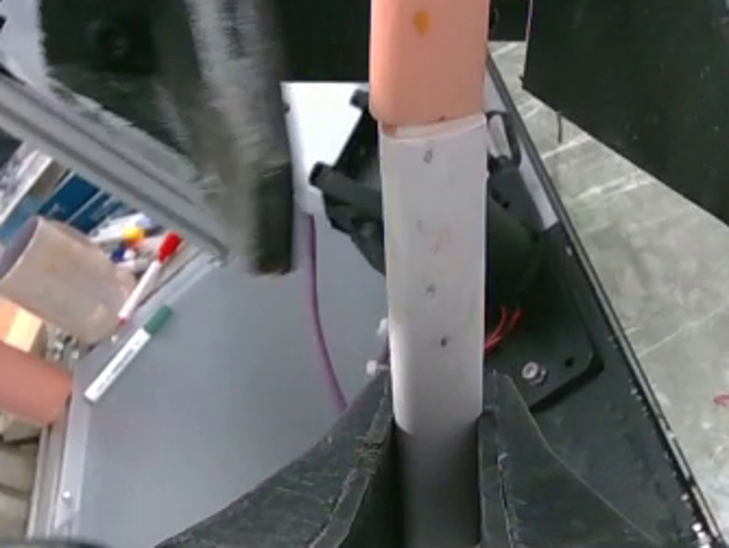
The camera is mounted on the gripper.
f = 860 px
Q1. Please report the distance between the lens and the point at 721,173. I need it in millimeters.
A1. Approximately 111 millimeters

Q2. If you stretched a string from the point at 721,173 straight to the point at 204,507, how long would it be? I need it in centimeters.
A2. Approximately 59.3 centimeters

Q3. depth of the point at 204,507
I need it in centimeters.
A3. Approximately 64.9 centimeters

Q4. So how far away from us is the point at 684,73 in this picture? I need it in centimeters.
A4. Approximately 11.7 centimeters

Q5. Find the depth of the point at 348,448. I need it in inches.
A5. Approximately 4.2 inches

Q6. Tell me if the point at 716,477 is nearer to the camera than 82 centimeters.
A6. Yes

